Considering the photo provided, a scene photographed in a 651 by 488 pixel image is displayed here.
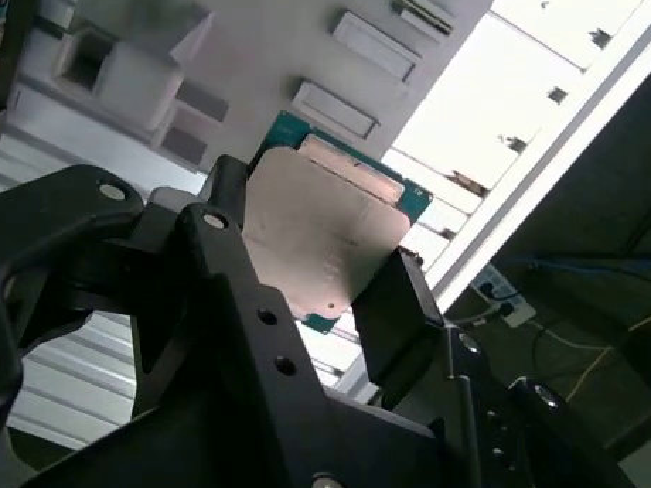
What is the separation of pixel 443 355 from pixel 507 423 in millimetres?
23

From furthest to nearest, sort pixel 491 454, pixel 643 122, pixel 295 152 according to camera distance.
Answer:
pixel 643 122 → pixel 295 152 → pixel 491 454

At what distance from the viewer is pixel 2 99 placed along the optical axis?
344 millimetres

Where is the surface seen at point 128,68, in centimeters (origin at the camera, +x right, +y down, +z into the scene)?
(-7.9, -7.0, 21.8)

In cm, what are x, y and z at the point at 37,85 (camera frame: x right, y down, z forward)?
(-19.2, -10.6, 35.8)

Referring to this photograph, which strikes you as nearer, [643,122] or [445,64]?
[445,64]

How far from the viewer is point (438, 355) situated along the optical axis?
0.12m

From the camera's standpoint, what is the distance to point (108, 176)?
0.11 m

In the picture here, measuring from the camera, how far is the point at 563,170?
0.41 metres

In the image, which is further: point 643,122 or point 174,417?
point 643,122

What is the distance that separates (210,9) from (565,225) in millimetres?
1186

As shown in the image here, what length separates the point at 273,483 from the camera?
0.06 m

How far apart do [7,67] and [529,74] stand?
0.33m

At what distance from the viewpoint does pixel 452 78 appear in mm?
373

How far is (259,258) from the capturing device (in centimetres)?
15.2

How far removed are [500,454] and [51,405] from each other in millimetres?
518

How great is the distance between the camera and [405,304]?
0.462 feet
